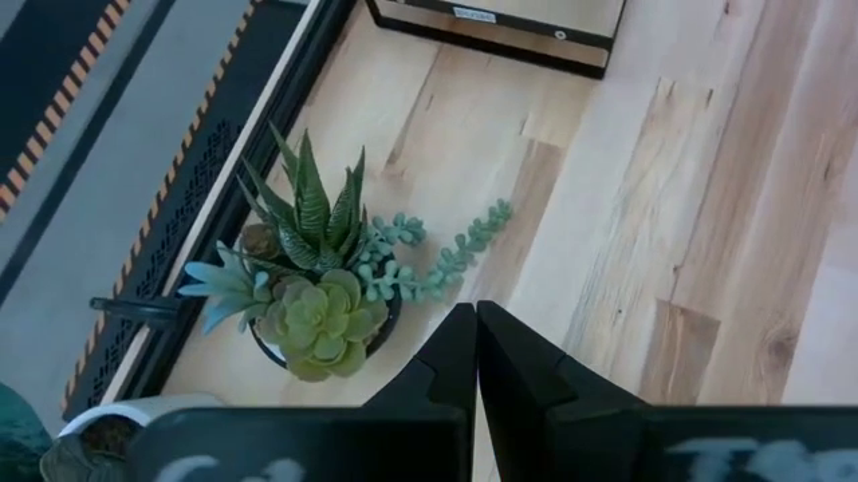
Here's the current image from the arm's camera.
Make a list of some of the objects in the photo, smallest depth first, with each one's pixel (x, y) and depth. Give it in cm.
1. green succulent plant: [317, 237], 24.2 cm
2. green succulent plant: [322, 330], 24.9 cm
3. green succulent plant: [237, 289], 25.3 cm
4. green succulent plant: [381, 279], 26.3 cm

